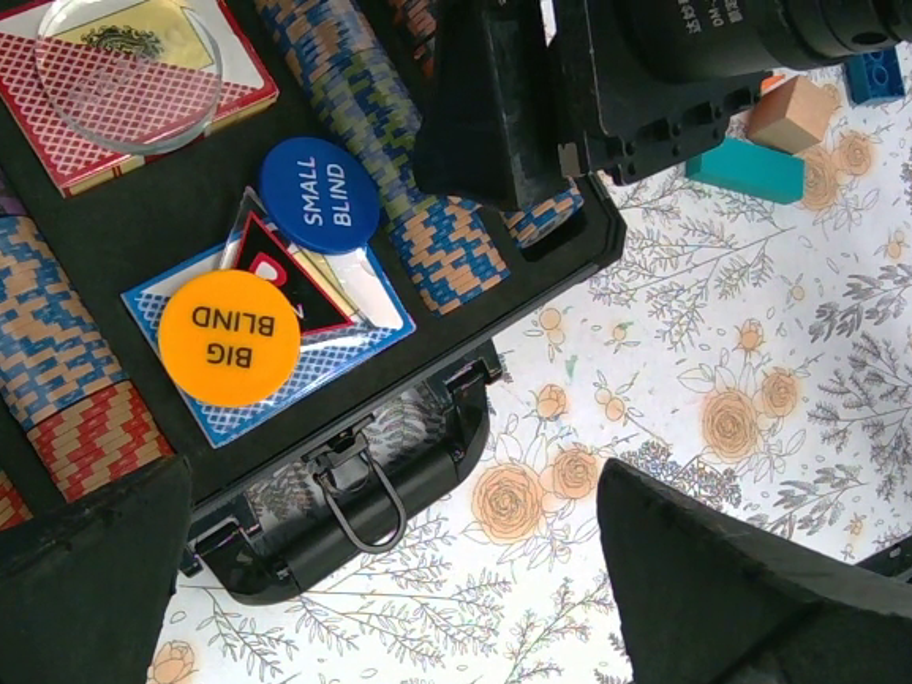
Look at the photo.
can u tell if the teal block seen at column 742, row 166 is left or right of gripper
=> right
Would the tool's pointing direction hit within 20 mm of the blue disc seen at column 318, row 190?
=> No
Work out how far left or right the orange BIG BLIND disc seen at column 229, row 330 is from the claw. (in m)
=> 0.057 left
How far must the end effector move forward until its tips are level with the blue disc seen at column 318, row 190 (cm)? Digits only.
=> 14.0
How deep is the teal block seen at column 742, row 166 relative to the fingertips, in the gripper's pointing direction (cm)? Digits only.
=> 26.8
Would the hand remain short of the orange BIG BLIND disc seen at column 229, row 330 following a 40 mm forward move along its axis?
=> Yes
